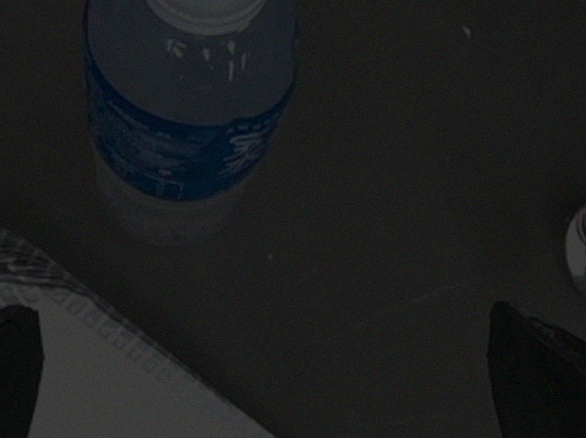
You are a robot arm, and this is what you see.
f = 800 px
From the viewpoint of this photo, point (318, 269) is 0.370m away.
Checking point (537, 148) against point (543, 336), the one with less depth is point (543, 336).
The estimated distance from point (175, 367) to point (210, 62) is 0.172m.
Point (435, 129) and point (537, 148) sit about 0.053m from each other.
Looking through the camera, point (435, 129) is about 0.395m away.
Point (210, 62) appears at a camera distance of 0.193m.
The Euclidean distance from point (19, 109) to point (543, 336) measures 0.299m.
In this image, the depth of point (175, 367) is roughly 0.331m.
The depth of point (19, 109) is 0.363m.
